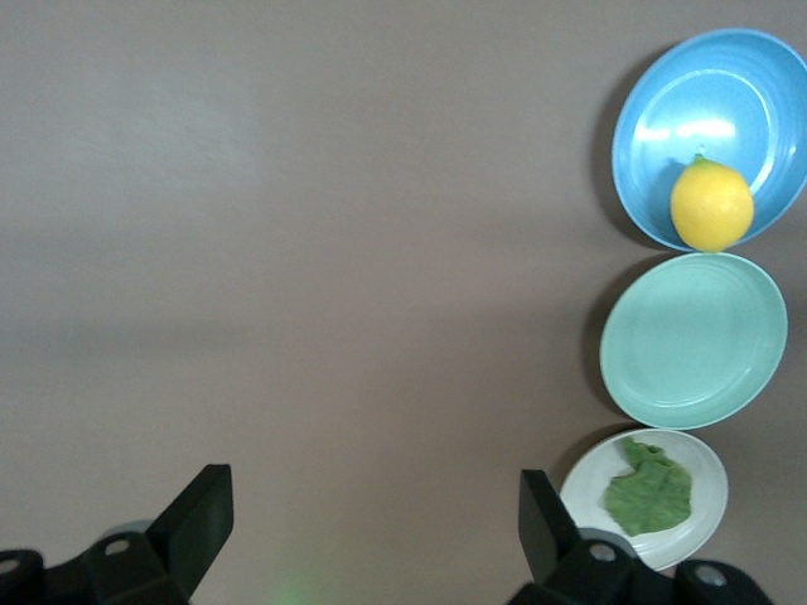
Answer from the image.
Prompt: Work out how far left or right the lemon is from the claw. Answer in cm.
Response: right 27.9 cm

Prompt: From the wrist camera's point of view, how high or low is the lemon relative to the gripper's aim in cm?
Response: up 12.9 cm

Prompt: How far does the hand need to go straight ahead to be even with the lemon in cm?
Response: 27.7 cm

